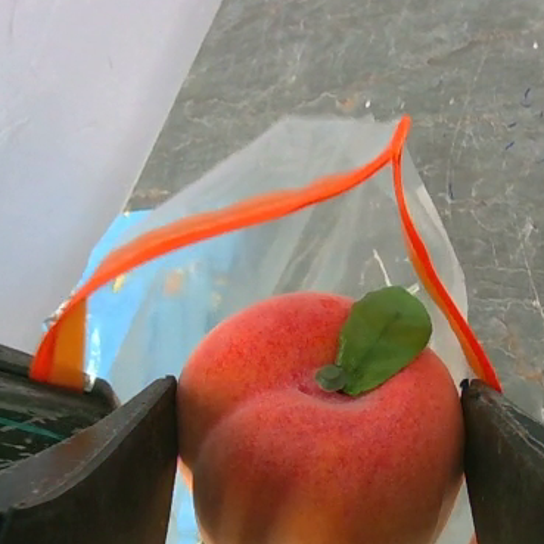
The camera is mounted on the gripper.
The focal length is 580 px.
Check the distance from my fingertips to the peach. Reply in plain English.
Close to 3.8 cm.
